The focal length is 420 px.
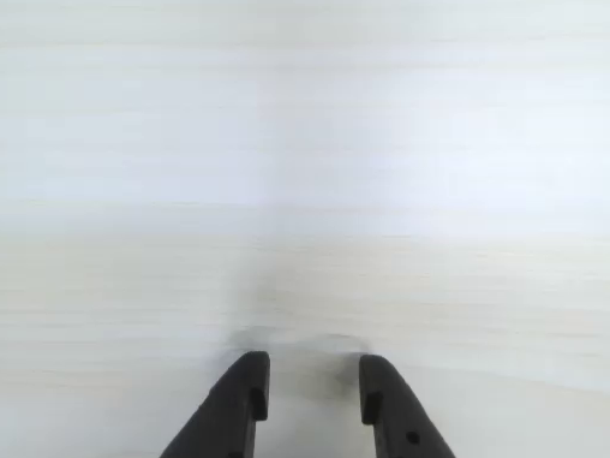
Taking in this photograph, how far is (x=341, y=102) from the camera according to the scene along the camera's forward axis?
0.423ft

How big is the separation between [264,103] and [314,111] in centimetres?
1.5

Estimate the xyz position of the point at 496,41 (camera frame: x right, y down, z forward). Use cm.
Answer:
(5.6, -5.5, 12.9)

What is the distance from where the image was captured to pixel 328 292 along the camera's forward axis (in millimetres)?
129

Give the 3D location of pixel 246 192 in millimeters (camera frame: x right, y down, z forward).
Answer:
(-18, -11, 130)

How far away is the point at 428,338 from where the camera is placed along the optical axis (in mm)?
128

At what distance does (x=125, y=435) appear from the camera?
129 mm

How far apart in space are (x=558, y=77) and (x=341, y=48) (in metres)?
0.064

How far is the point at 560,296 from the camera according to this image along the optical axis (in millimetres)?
128

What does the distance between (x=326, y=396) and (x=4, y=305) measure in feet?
0.352

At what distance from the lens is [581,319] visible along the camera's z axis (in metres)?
0.128

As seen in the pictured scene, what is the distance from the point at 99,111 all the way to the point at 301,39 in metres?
0.068

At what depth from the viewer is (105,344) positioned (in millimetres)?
129

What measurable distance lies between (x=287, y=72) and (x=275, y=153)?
2.5 cm

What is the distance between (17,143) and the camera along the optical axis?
131 mm

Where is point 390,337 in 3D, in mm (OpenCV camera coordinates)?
(26, 33, 128)

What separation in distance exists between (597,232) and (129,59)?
0.497 feet

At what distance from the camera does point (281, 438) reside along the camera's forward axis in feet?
0.424
